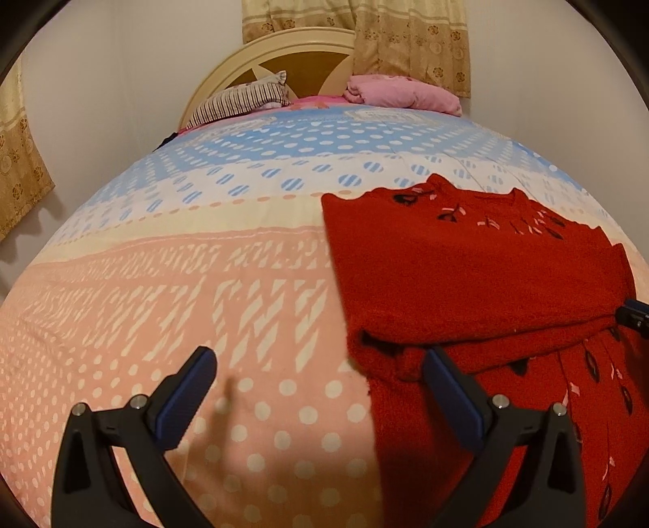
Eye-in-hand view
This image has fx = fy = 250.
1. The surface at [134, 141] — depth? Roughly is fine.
141 cm
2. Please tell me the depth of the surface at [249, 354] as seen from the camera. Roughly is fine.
14 cm
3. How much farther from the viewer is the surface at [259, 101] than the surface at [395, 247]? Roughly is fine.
92 cm
